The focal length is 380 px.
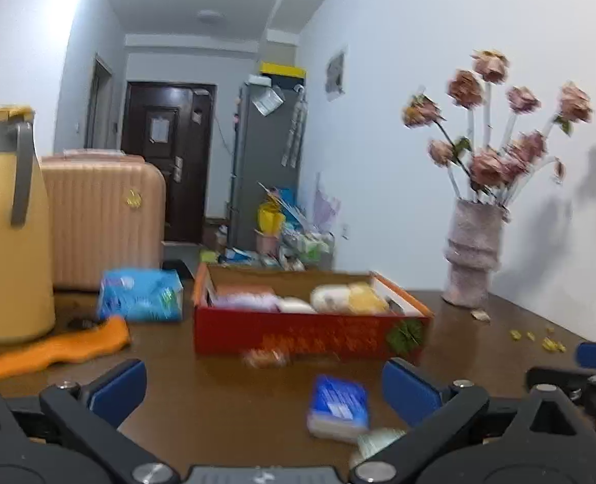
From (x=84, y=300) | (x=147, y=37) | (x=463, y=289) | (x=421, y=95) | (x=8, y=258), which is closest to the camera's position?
(x=8, y=258)

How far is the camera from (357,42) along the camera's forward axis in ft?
6.875

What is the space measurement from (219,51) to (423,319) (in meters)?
4.774

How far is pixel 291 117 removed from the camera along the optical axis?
10.529 ft

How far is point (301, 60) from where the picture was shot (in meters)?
3.413

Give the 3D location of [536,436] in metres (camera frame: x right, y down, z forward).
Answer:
(0.050, 0.038, 0.060)

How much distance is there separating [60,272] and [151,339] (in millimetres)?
258

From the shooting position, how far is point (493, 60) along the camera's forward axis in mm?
616

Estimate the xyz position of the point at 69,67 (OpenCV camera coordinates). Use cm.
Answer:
(-174.8, -141.2, 238.2)

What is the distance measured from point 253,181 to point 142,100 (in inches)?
95.23

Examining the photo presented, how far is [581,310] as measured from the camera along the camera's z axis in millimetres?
687

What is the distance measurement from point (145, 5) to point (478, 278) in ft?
13.063

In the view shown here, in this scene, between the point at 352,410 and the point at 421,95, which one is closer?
the point at 352,410

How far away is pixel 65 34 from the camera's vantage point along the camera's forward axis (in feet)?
7.169

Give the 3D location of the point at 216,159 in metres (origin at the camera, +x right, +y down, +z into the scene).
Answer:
(-1.039, -1.080, 4.804)

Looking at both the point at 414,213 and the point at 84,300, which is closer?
the point at 84,300

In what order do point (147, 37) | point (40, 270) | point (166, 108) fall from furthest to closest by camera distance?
point (166, 108) → point (147, 37) → point (40, 270)

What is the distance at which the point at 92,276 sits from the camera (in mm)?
604

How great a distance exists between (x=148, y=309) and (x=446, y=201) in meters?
1.085

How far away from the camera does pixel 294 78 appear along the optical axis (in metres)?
3.230

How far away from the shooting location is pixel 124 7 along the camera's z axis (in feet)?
10.392

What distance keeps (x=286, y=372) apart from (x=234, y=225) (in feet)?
9.531

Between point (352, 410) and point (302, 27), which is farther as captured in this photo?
point (302, 27)
